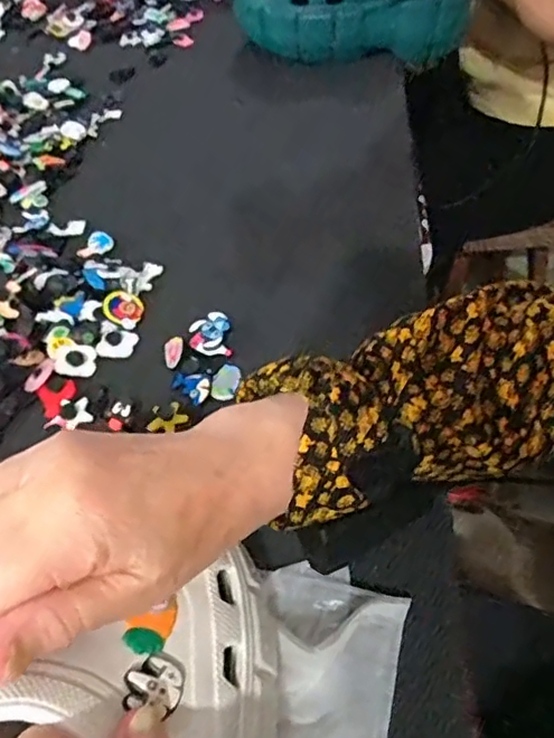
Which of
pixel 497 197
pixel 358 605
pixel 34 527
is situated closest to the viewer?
pixel 34 527

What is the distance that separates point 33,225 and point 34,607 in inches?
17.07

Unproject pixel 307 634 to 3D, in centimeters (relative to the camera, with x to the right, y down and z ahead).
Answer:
(1.5, 13.3, 30.3)

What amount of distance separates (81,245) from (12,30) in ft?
1.699

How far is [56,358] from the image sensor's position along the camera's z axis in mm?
455

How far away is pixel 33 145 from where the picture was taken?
659 millimetres

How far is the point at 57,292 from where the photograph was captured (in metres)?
0.492

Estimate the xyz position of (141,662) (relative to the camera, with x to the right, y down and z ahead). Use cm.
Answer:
(-5.1, 11.1, 23.3)

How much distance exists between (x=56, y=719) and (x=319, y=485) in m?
0.124

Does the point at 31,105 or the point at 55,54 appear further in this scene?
the point at 55,54

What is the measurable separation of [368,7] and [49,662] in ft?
2.286

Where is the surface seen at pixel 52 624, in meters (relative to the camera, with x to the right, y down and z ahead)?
(-0.075, 0.086, 0.210)

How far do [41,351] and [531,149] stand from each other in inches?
29.93

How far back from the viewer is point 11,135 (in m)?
0.680

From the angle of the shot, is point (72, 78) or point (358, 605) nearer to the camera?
point (358, 605)

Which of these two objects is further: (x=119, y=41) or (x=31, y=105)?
(x=119, y=41)

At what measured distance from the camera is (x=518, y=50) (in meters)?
0.838

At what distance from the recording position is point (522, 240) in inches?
39.59

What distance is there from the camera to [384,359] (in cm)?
28.8

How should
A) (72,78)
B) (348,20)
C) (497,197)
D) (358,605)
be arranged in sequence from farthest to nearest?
1. (497,197)
2. (72,78)
3. (348,20)
4. (358,605)

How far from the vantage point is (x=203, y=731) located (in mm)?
223

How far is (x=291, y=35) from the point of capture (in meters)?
0.715

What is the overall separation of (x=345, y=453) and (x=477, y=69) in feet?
2.797
